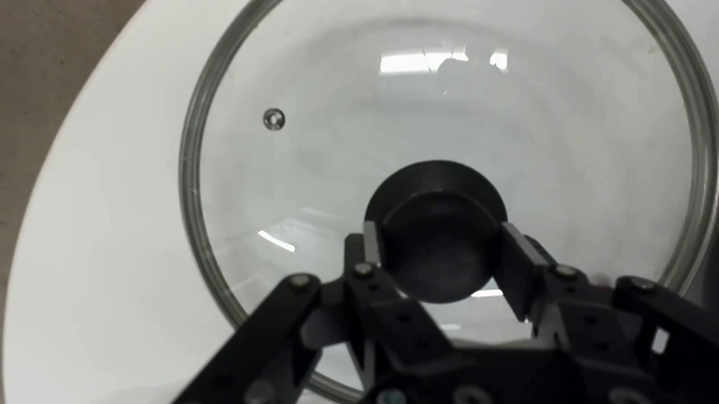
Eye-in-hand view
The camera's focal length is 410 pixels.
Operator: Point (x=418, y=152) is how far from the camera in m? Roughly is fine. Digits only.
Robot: 0.27
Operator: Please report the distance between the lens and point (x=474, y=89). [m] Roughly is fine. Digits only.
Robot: 0.25
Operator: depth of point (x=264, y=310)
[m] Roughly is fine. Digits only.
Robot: 0.11
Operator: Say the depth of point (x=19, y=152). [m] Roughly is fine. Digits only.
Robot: 1.02
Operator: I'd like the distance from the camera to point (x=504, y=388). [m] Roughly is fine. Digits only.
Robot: 0.08
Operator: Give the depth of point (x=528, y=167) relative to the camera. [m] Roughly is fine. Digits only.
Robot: 0.27
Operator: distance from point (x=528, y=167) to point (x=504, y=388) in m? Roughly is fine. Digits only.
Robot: 0.21
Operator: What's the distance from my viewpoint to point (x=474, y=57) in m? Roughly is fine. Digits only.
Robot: 0.25
